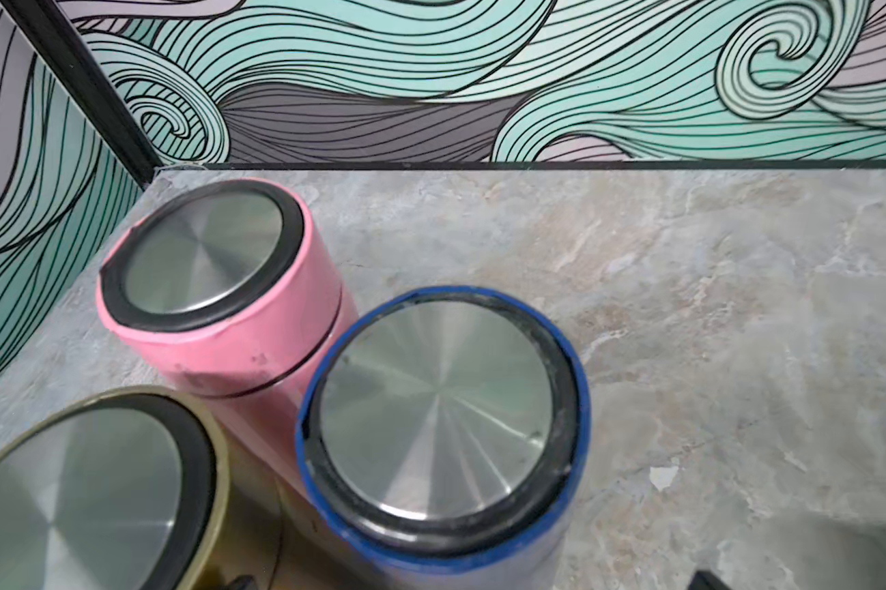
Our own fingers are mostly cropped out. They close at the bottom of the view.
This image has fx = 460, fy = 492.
What is the remaining forward travel for the fingers to reach the pink tumbler in cm? Write numbers in words.
Five centimetres

to point at the steel lid seen at (441, 435) how must the gripper move in left right and up down
I need it in cm. Write numbers in words.
One centimetre to the left, three centimetres up

Measure the sideways offset of the pink tumbler from the jaws. I need it in cm. Write numbers in words.
Seven centimetres to the left

